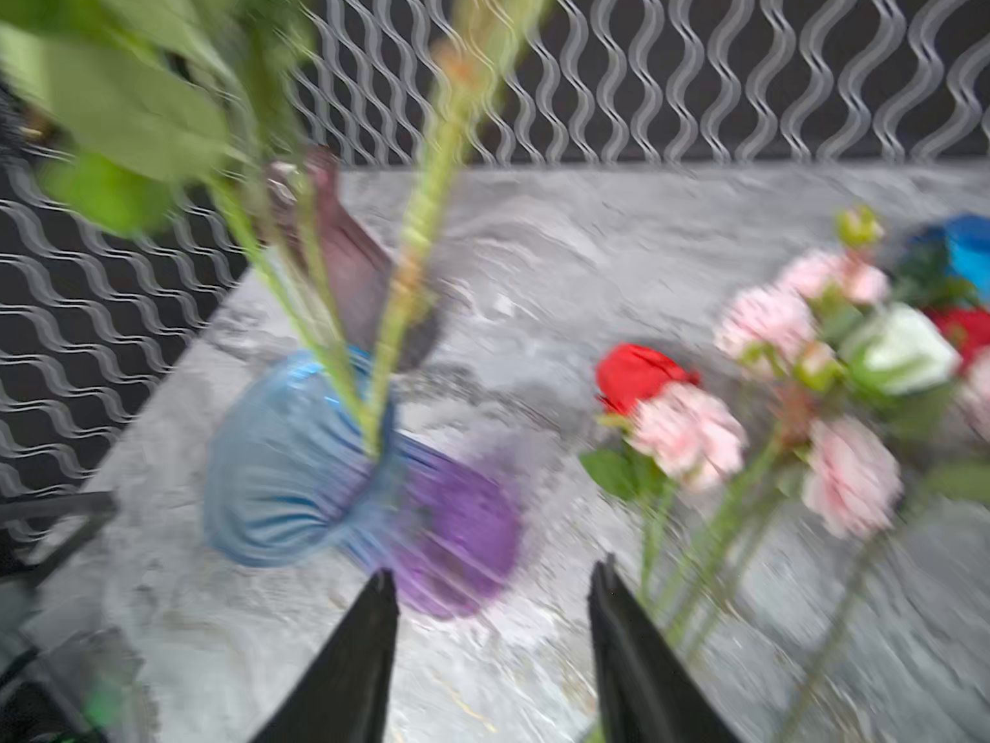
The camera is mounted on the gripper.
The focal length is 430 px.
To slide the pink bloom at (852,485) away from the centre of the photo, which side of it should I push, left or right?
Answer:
left
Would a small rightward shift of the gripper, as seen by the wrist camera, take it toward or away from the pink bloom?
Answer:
toward
